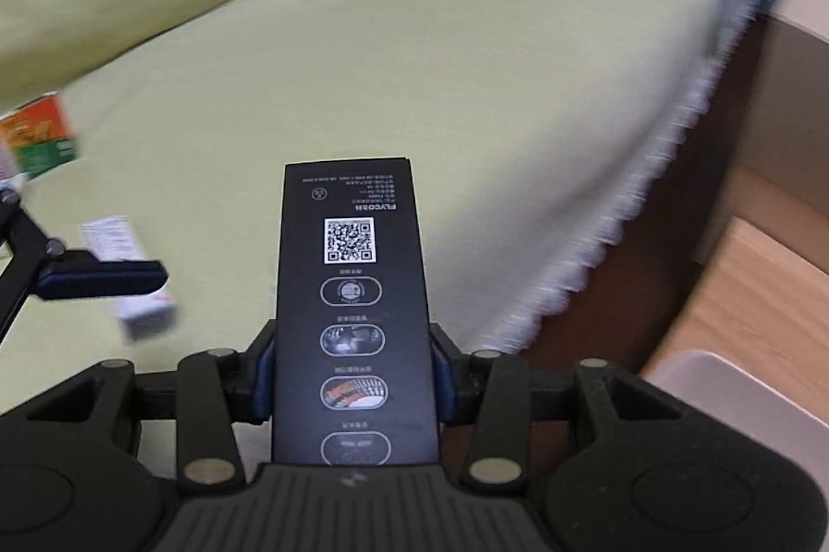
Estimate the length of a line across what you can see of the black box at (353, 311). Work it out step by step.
Real size ≈ 3.4 cm
Opposite edges: (277, 313), (426, 310)
Apparent size = sqrt((426 - 277)^2 + (313 - 310)^2) = 149 px
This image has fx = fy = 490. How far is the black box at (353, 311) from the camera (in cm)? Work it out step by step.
Depth = focal length * real size / apparent size = 490 * 3.4 / 149 = 11.2 cm
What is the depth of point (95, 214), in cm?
40.0
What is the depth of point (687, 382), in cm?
30.9
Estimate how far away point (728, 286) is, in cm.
42.3
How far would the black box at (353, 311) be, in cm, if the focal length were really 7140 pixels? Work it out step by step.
Depth = focal length * real size / apparent size = 7140 * 3.4 / 149 = 162.9 cm
